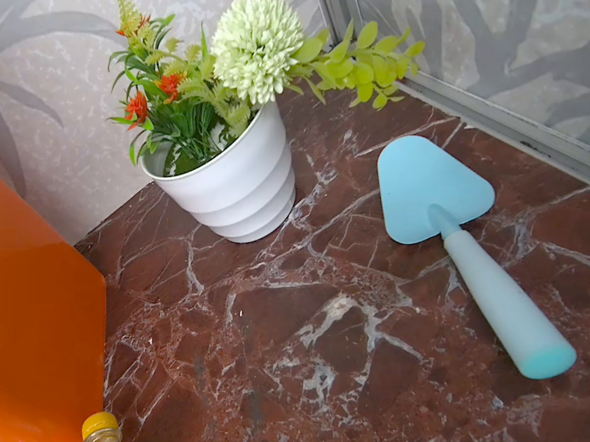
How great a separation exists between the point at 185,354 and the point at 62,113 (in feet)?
1.10

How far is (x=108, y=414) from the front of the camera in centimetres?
29.8

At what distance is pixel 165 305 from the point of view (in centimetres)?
39.9

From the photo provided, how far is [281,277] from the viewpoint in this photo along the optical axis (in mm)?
368

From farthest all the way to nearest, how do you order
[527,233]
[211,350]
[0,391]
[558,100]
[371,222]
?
[558,100] → [371,222] → [211,350] → [527,233] → [0,391]

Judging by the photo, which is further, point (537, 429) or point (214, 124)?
point (214, 124)

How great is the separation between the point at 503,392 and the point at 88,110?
499mm

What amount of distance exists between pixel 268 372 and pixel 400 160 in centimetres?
19.7

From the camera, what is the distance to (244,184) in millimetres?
337

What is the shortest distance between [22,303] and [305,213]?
27.2 centimetres

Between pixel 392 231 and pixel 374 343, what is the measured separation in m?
0.09

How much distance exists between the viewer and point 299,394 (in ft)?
0.98

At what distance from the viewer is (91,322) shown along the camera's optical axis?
1.276 feet

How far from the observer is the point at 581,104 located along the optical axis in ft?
1.26

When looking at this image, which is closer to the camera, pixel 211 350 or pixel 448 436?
pixel 448 436

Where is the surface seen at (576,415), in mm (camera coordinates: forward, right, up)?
(249, 144, -99)

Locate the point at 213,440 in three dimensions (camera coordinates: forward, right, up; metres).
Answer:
(0.296, -0.063, -0.162)

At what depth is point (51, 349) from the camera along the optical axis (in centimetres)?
31.4

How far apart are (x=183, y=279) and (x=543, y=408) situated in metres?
0.30

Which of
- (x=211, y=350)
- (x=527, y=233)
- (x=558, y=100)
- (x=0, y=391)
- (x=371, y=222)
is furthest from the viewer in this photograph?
(x=558, y=100)

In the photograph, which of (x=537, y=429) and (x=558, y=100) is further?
(x=558, y=100)

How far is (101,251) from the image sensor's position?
0.50m

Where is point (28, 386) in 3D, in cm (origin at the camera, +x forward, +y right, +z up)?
(27.3, -21.2, -12.5)
